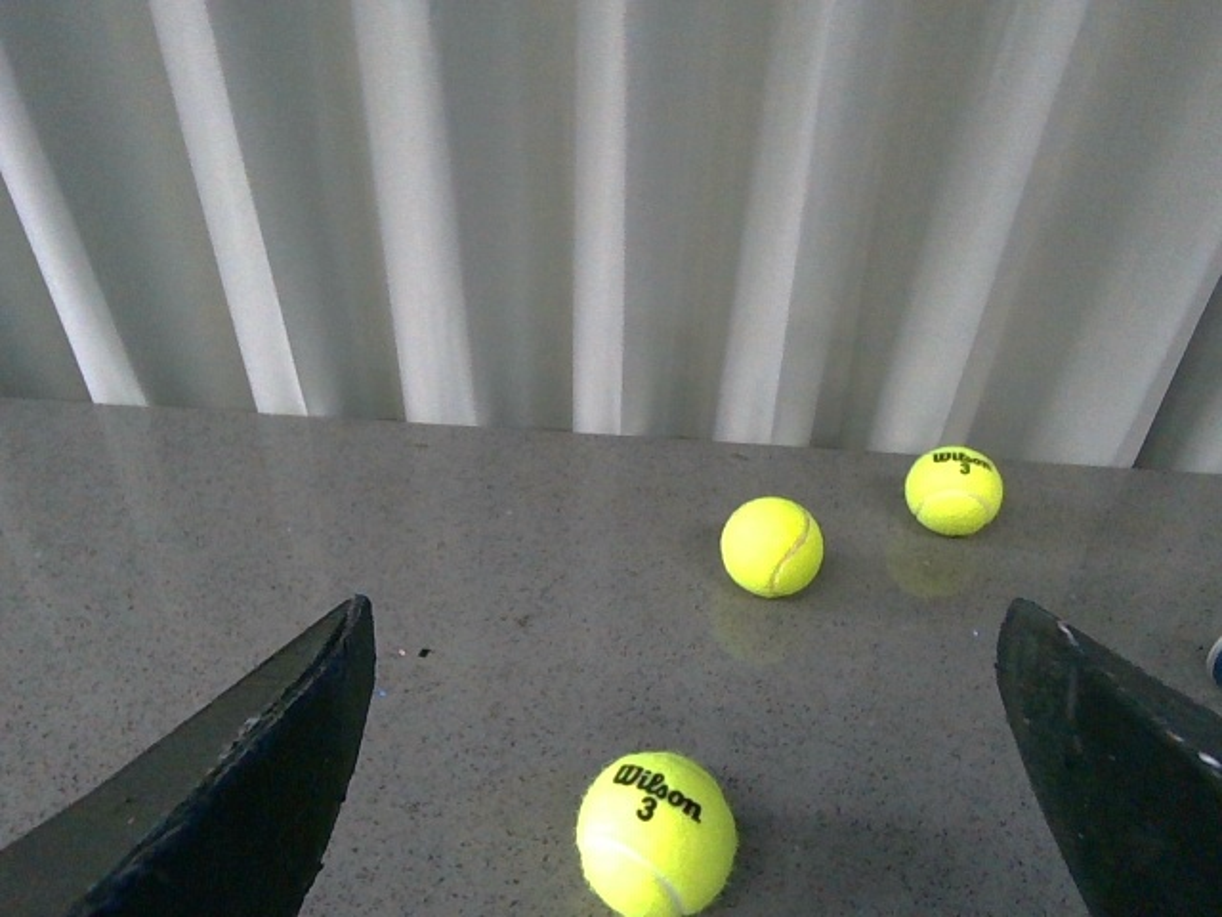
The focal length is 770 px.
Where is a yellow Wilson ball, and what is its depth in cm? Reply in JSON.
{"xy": [653, 833], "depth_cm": 30.3}
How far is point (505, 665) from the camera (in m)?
0.45
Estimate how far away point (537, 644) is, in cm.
46.5
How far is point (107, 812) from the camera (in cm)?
6.3
